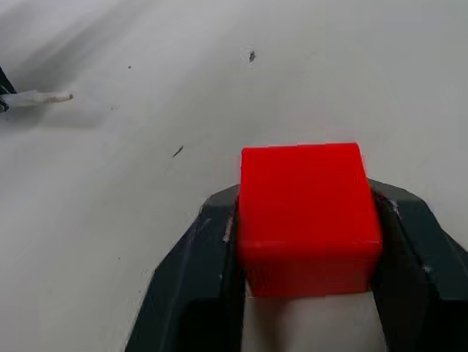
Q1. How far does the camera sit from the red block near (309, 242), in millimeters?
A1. approximately 72 millimeters

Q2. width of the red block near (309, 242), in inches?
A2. approximately 1.2 inches

